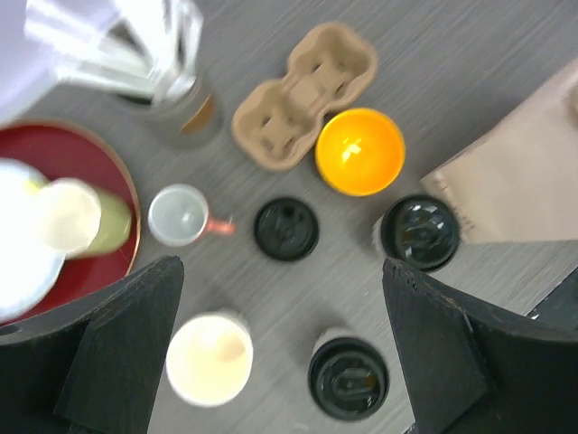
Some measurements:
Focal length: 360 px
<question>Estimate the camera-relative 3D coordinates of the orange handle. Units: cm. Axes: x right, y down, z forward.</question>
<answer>(-8.1, 1.1, 43.5)</answer>
